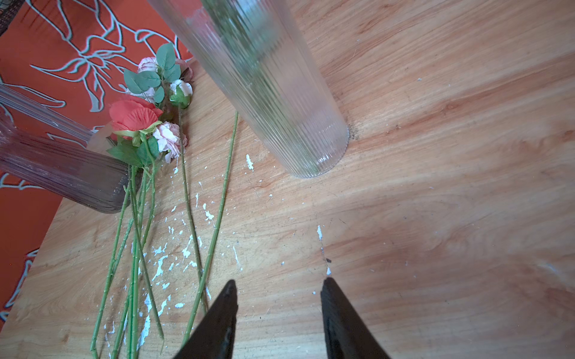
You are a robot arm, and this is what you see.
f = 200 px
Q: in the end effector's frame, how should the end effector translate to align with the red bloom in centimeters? left: 25 centimetres and up: 2 centimetres
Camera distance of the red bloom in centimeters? about 35 centimetres
